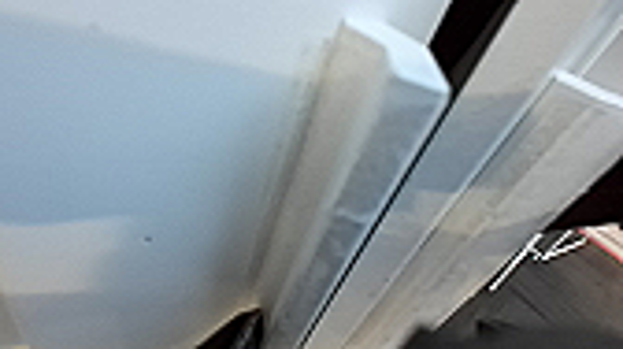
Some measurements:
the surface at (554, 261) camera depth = 6.0 ft
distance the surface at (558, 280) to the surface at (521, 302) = 1.2 ft
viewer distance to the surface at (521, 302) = 5.0 ft
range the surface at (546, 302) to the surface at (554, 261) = 1.2 ft
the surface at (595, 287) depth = 5.7 ft
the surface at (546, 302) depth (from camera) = 5.2 ft
